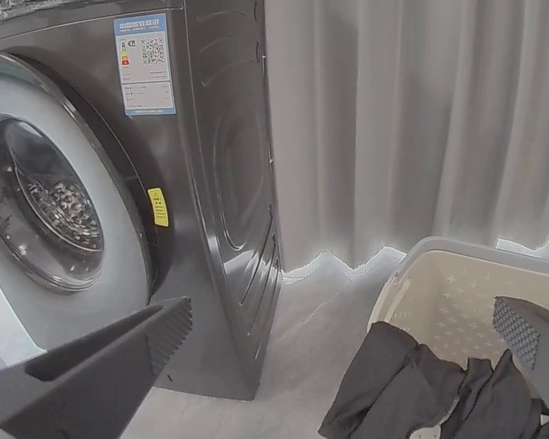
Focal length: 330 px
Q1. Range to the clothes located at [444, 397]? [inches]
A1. 11.8 in.

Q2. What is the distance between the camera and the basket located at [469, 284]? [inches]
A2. 20.2 in.

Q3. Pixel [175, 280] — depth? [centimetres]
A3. 49.4 cm.

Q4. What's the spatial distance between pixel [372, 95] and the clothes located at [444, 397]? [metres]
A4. 0.633 m.

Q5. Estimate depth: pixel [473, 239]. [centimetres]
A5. 90.1 cm.

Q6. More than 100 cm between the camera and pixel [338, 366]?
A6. No.

